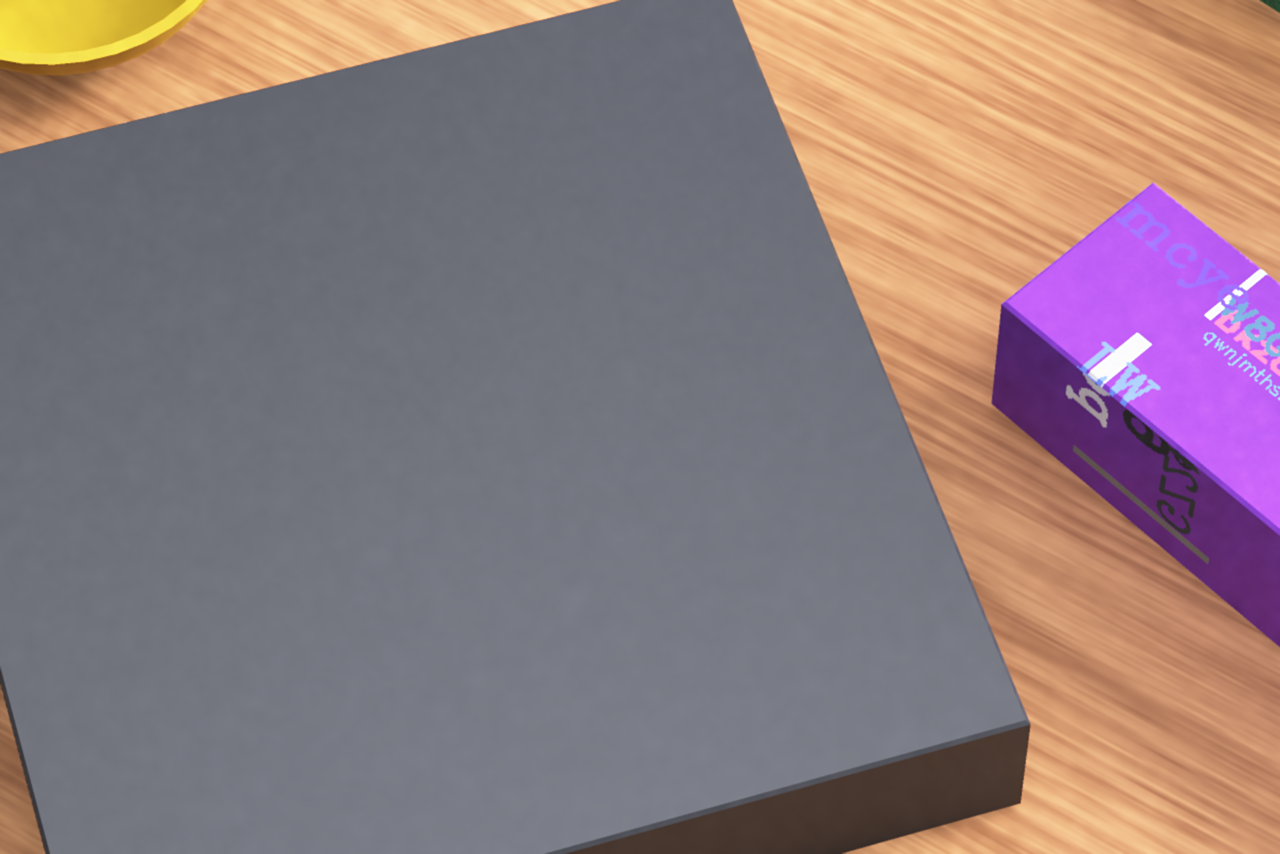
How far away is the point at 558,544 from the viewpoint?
894 millimetres

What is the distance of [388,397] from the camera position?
0.914m

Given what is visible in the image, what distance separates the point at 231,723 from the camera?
0.872 meters

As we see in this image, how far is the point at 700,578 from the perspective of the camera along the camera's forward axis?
88.9 centimetres

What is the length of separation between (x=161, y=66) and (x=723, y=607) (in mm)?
209

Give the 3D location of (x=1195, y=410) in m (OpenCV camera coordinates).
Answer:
(0.113, -0.003, 0.905)

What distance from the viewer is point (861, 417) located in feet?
2.987

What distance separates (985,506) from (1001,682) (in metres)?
0.071

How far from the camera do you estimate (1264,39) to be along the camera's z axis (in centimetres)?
100.7

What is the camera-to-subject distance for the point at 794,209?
0.940 metres

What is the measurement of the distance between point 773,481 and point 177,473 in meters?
0.121

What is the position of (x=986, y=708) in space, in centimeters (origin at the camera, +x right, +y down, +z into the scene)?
(6.8, 5.5, 87.2)

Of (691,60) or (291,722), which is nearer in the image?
(291,722)

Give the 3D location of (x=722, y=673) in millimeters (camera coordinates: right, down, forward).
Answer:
(16, 49, 877)

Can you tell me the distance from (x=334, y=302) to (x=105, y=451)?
0.058 metres

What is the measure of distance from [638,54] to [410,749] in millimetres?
178

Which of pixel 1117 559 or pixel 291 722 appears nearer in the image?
pixel 291 722

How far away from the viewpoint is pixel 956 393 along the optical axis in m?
0.954

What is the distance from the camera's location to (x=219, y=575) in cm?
89.1

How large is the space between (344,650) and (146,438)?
66 mm
